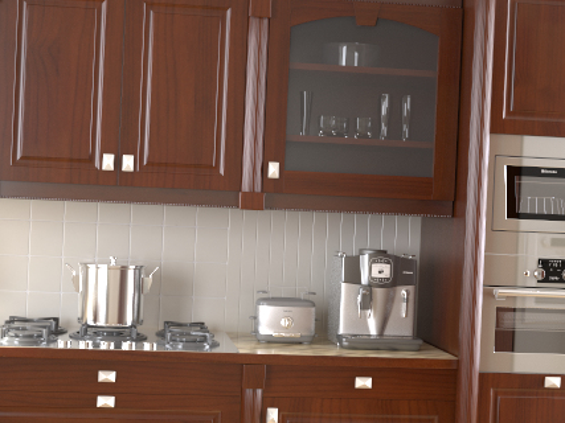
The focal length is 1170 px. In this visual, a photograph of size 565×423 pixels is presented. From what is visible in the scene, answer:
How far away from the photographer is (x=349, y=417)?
3.67m

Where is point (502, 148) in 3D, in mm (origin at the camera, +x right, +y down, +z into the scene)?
(701, -200, 3730)

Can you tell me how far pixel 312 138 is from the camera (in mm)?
3766

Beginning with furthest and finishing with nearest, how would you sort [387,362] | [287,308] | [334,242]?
[334,242], [287,308], [387,362]

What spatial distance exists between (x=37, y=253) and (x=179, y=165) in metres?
0.72

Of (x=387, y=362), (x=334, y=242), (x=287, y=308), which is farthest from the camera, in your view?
(x=334, y=242)

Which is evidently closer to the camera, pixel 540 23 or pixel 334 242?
pixel 540 23

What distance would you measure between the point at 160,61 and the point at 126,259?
804 millimetres

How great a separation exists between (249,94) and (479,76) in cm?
72

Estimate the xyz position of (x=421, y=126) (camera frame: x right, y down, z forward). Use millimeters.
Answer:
(453, -278, 3813)

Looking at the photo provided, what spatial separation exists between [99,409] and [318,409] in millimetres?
674

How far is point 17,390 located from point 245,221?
107 centimetres

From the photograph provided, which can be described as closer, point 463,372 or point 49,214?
point 463,372

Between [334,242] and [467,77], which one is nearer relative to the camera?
[467,77]

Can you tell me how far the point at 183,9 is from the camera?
3715 millimetres

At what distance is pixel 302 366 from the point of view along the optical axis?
364 centimetres

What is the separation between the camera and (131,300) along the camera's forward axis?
149 inches

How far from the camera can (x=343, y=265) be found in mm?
3884

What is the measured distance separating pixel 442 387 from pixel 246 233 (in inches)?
37.0

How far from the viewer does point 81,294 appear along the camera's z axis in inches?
150

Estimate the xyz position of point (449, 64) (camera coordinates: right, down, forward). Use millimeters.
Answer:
(544, -481, 3817)

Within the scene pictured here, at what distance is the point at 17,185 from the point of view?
12.0 feet

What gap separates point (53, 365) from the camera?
3546 millimetres
